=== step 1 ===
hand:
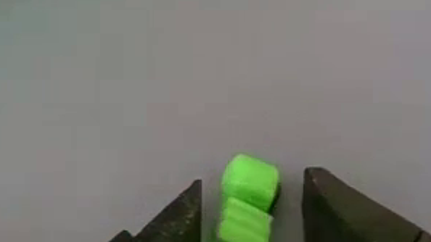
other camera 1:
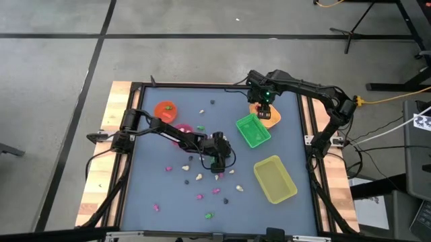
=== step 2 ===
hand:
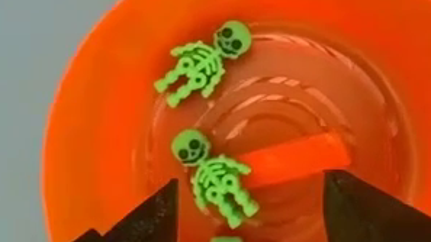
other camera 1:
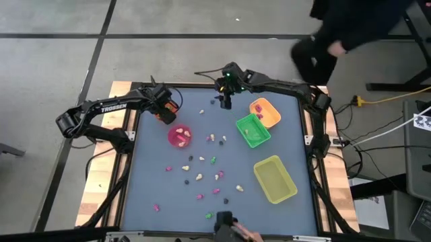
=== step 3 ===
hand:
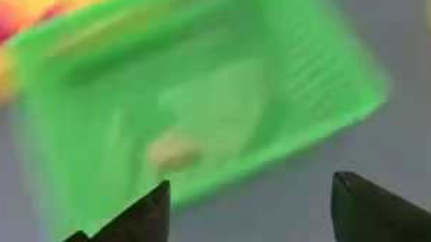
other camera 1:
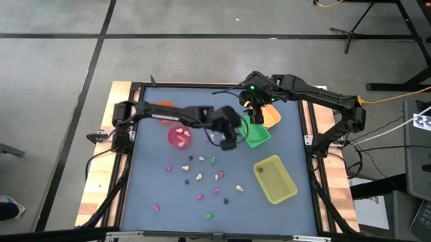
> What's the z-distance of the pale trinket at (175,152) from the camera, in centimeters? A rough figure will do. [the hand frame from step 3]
Looking through the camera, the pale trinket at (175,152) is about 25 centimeters away.
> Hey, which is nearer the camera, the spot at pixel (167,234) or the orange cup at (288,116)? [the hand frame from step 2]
Comparing the spot at pixel (167,234) and the orange cup at (288,116), the smaller distance from the camera belongs to the spot at pixel (167,234).
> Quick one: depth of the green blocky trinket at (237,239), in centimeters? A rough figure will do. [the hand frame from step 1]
Relative to the camera, the green blocky trinket at (237,239) sits at a depth of 9 centimeters.
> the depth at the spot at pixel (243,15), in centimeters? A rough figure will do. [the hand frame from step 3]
The depth of the spot at pixel (243,15) is 29 centimeters.
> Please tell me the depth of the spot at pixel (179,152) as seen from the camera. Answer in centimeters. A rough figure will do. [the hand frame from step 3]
The scene depth at the spot at pixel (179,152) is 25 centimeters.
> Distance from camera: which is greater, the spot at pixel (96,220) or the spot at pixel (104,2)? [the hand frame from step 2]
From the camera's viewpoint, the farther of the spot at pixel (96,220) and the spot at pixel (104,2) is the spot at pixel (104,2).
